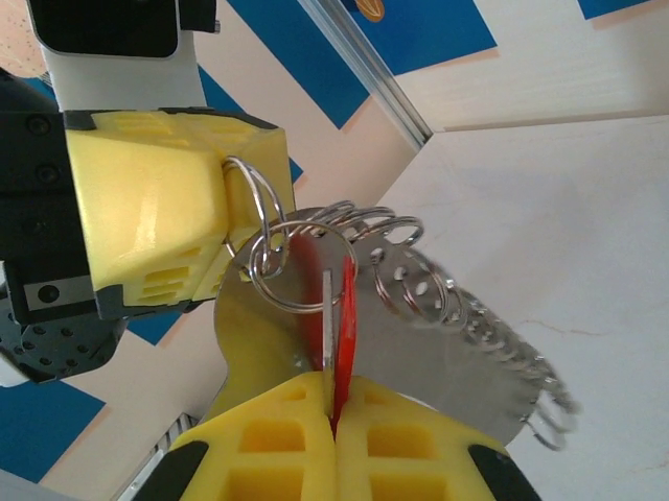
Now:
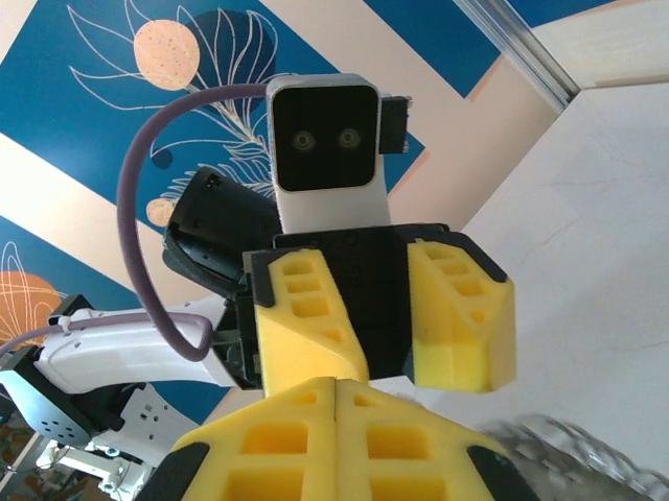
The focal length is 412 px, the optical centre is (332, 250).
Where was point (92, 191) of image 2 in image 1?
out of view
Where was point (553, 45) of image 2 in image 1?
[412, 93]
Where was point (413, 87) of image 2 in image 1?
[294, 113]
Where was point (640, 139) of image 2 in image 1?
[483, 169]
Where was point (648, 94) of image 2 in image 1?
[485, 136]
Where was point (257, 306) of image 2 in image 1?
moved
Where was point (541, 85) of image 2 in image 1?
[403, 126]
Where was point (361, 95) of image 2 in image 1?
moved
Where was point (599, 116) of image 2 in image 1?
[450, 152]
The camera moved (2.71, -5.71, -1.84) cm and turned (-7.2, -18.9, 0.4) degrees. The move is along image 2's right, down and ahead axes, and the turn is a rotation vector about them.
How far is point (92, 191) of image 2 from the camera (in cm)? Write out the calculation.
Same point in image 1: out of view, so can't triangulate
Depth by eye ≈ 68.9 cm
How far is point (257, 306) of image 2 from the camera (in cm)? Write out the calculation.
Same point in image 1: it moved, so can't triangulate
Depth by eye ≈ 12.4 cm
